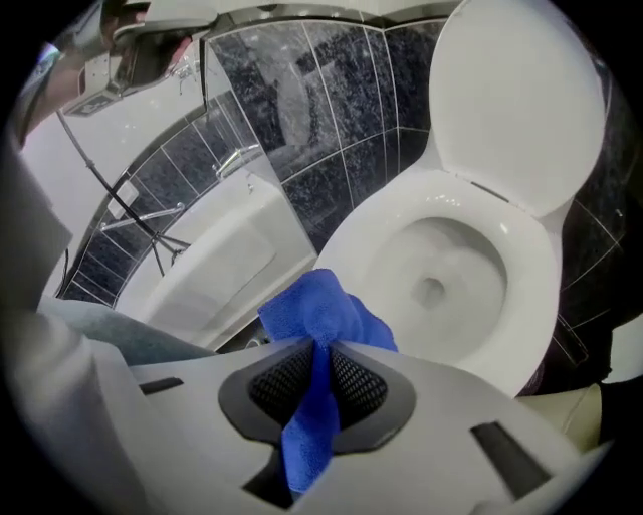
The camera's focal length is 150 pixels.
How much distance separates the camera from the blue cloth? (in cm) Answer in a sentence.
The camera's distance to the blue cloth comes out to 10.7 cm.
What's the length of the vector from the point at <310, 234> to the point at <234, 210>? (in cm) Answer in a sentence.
Going straight from the point at <310, 234> to the point at <234, 210> covers 28.3 cm.
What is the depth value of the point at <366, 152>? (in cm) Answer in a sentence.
Relative to the camera, the point at <366, 152> sits at a depth of 48.4 cm.
